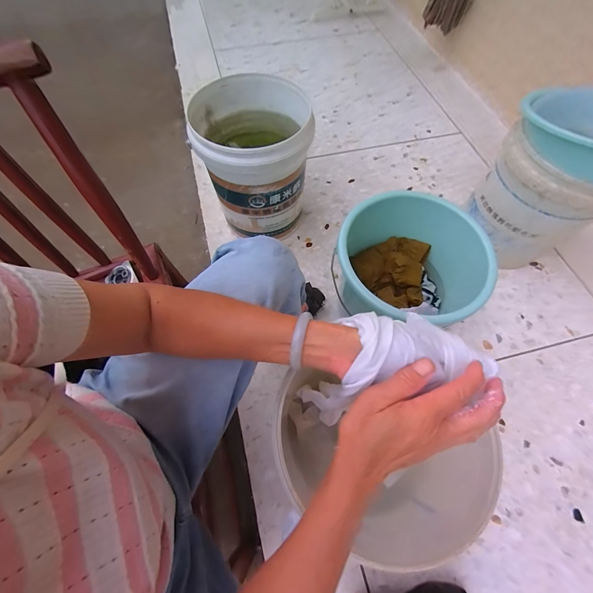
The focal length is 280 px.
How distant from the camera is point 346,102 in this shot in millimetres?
1282

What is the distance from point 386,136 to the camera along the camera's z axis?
1166 millimetres

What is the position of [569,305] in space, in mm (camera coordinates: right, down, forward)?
(829, 26, 857)

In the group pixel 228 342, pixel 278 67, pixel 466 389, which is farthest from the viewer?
pixel 278 67

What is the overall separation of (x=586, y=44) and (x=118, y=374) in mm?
1600

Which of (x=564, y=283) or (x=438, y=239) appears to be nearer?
(x=438, y=239)

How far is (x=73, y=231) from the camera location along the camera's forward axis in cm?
60.6

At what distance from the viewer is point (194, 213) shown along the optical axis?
1093 millimetres

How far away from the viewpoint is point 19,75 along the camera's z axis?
0.40m

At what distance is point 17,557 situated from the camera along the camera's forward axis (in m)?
0.18

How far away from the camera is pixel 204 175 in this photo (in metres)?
1.10

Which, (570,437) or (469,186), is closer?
(570,437)

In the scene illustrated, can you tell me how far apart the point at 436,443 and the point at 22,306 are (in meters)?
0.34

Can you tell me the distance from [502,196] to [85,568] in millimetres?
995

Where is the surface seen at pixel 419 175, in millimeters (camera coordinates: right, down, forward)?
(475, -466, 1087)

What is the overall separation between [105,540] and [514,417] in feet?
2.90

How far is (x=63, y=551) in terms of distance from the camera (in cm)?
20.3

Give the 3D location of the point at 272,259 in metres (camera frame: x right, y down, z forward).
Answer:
(-0.030, -0.047, 0.357)

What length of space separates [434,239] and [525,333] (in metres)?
0.42

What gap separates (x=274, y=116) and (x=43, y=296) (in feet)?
2.56

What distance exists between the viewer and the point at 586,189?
602 mm

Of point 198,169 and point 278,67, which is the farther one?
point 278,67

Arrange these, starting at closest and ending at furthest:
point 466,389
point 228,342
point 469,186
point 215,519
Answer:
point 466,389
point 228,342
point 215,519
point 469,186
